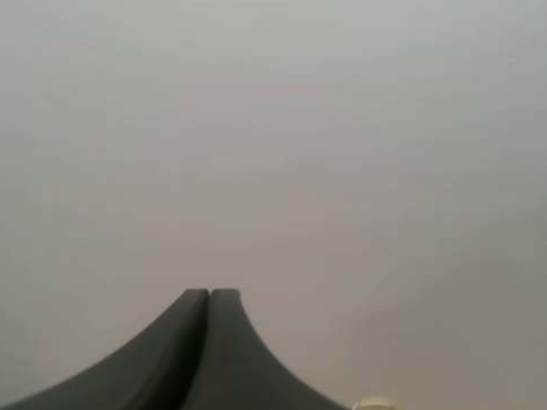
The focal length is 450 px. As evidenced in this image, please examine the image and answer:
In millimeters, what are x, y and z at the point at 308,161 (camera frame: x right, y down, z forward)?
(38, -49, 494)

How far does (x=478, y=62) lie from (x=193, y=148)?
31.4 centimetres

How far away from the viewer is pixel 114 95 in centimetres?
48.7

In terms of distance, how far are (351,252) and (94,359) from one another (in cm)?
36.7

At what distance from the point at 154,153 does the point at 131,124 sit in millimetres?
41

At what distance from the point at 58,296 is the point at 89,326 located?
55 millimetres

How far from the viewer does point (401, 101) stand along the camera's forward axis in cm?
47.0

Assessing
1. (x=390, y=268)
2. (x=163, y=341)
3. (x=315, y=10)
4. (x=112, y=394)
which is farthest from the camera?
(x=390, y=268)

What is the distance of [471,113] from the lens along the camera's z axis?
0.469 metres

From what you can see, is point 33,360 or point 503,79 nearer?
point 503,79

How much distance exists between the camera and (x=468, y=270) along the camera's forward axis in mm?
516

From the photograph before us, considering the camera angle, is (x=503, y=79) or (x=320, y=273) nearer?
(x=503, y=79)

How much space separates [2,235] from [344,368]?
461 mm

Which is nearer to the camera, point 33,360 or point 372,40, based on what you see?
point 372,40

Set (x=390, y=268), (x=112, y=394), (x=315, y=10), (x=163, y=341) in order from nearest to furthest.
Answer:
1. (x=112, y=394)
2. (x=163, y=341)
3. (x=315, y=10)
4. (x=390, y=268)

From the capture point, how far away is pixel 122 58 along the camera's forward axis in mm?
474

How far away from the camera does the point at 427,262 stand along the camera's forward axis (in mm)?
517

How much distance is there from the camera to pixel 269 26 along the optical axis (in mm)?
457

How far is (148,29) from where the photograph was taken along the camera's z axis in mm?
464

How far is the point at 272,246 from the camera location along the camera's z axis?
20.67 inches

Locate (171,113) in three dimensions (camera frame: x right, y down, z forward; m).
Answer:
(-0.114, -0.102, 0.490)

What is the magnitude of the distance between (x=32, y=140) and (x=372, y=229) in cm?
40.9

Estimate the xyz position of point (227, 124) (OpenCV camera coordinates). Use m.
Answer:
(-0.051, -0.089, 0.489)
